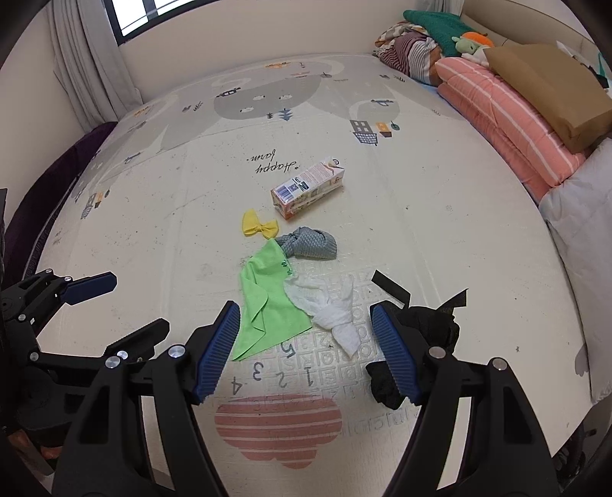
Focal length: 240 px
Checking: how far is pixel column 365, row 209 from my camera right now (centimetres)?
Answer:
37.0
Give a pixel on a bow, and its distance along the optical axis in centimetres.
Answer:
column 259, row 226, 36.6 cm
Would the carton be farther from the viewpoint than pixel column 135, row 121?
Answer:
nope
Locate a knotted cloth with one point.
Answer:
column 311, row 247
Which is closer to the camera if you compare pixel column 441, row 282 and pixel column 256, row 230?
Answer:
pixel column 441, row 282
